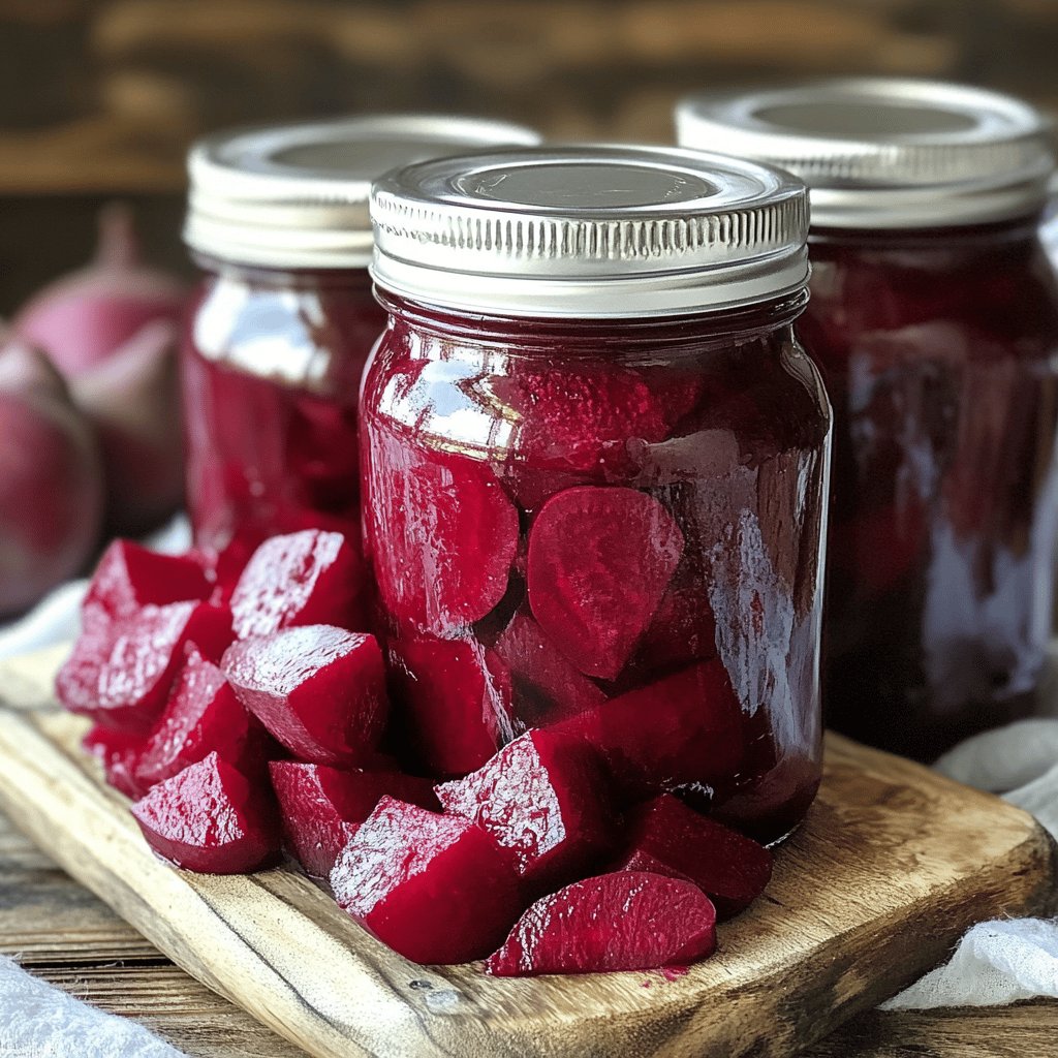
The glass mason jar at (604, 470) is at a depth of 17.1 inches.
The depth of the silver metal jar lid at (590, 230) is 16.8 inches.
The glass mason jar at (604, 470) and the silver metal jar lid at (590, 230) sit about 1.7 inches from each other.
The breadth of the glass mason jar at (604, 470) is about 3.4 inches.
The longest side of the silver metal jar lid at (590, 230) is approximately 3.1 inches.
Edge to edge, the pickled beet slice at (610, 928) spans 0.7 inches.
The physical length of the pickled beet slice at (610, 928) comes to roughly 1.6 inches.
